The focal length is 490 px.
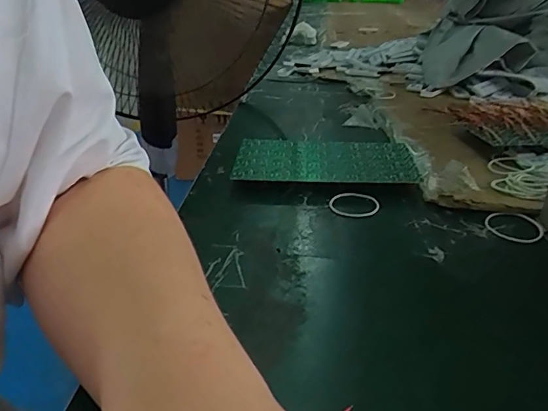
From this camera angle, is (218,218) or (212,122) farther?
(212,122)

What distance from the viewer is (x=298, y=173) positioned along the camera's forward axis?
1.555 feet

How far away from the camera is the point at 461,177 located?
46.5cm

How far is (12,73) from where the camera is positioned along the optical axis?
0.224 m

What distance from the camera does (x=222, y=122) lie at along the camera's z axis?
2.116m

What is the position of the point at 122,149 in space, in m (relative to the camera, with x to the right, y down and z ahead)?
(-0.102, -0.038, 0.334)

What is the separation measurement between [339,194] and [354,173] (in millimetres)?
37

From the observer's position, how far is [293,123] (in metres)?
0.655

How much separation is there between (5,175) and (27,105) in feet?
0.126

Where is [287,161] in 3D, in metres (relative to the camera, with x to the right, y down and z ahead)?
(0.013, -0.044, 0.495)

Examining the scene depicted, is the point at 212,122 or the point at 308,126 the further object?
the point at 212,122

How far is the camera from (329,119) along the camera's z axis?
26.24 inches

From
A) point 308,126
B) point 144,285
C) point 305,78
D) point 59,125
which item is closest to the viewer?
point 144,285

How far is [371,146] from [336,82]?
33.4 centimetres

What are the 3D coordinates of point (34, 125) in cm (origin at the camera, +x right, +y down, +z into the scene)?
(-11.5, -3.8, 23.7)

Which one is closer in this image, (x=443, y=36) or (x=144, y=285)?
(x=144, y=285)

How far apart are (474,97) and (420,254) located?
1.444ft

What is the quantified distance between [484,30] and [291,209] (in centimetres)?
59.1

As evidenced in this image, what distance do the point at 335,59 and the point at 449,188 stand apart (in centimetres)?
53.9

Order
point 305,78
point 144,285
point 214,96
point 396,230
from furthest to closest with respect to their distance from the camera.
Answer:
point 214,96
point 305,78
point 396,230
point 144,285

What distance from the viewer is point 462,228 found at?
0.407 meters

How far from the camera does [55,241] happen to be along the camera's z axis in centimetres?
26.8

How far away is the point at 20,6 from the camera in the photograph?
0.225 m
